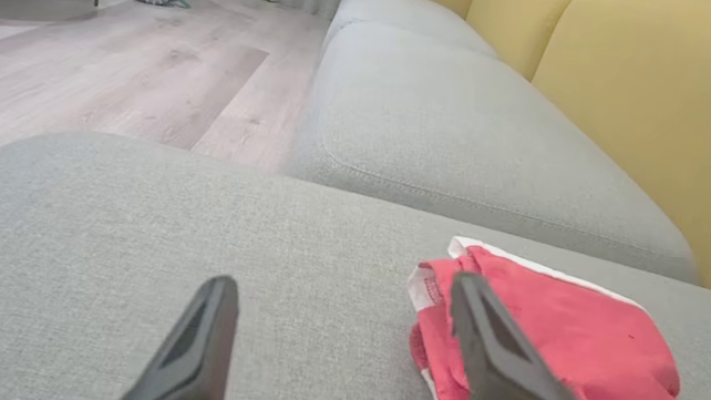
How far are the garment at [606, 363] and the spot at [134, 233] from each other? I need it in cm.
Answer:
around 28.0 cm
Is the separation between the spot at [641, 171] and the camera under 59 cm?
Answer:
no
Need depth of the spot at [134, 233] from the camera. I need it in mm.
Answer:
around 341 mm
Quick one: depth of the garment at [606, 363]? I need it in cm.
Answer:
around 25.4 cm
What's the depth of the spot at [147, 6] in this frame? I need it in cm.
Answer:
around 252.7 cm
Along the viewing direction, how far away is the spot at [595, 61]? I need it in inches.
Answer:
around 50.6 in
